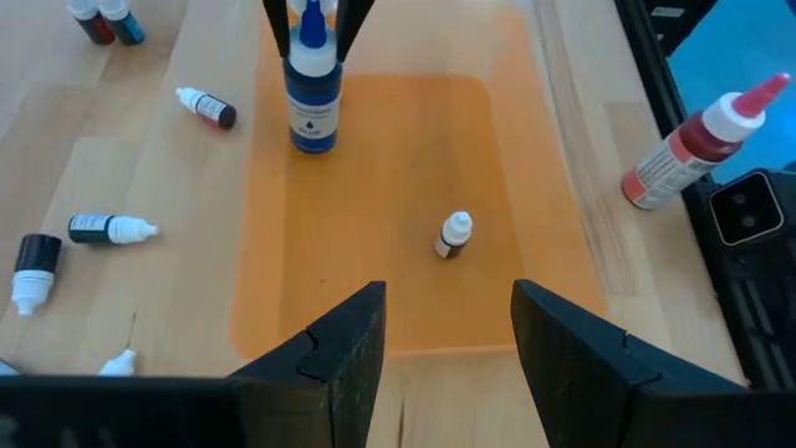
Considering only the vertical axis of the image, is the blue-capped bottle located at <314, 69> down or up from the red-capped bottle located at <705, 138>? Answer in JSON.
=> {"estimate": "up"}
In terms of the image's left and right, which way does the blue-capped bottle located at <314, 69> go to reach the red-capped bottle located at <705, 138>? Answer in JSON.
=> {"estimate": "right"}
If the robot picked up the blue-capped bottle located at <314, 69>, which horizontal direction would it need to carry it to reach the tiny white-capped bottle located at <457, 228>? Answer in JSON.
=> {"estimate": "right"}
